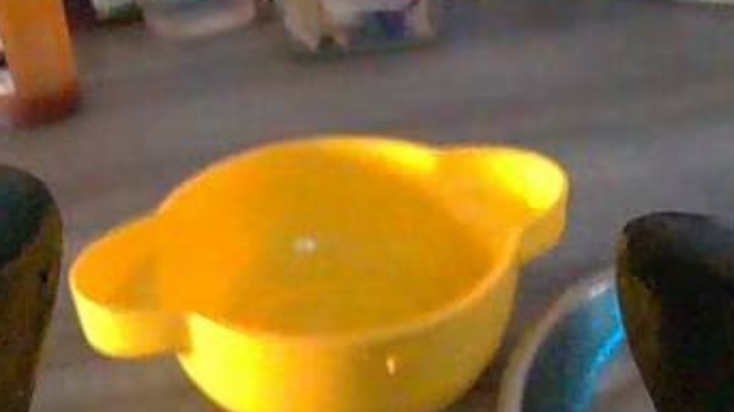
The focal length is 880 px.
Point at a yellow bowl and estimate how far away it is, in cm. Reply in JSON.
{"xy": [323, 280], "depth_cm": 28.0}
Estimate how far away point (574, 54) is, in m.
0.473
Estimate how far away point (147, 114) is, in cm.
45.2
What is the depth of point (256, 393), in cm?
21.0
